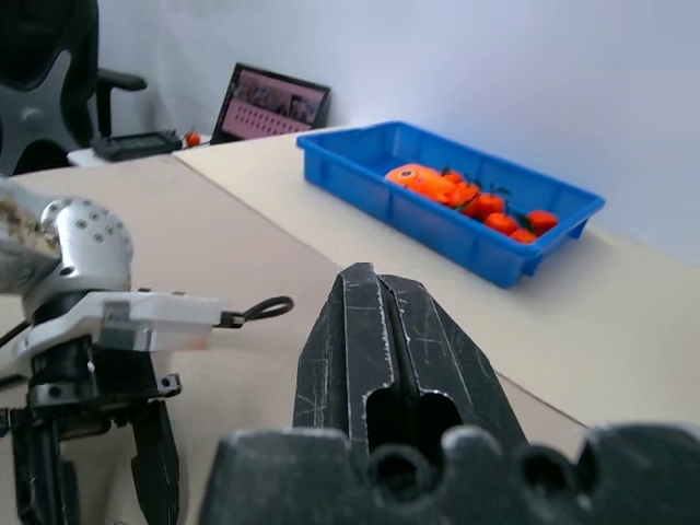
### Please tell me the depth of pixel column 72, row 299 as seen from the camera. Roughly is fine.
The depth is 8in.

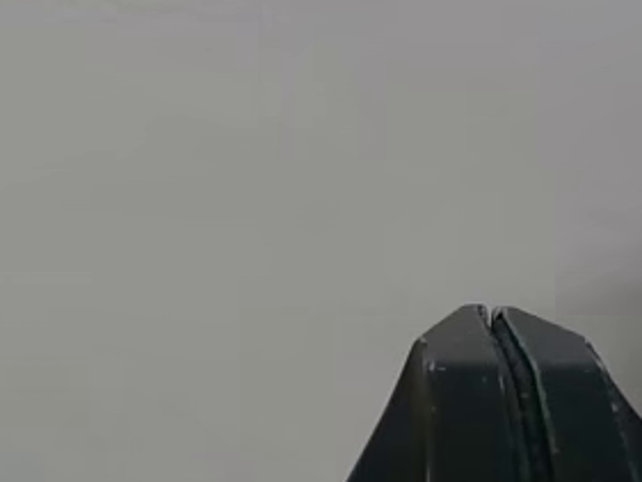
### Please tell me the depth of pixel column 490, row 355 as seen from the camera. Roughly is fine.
The depth is 3in.

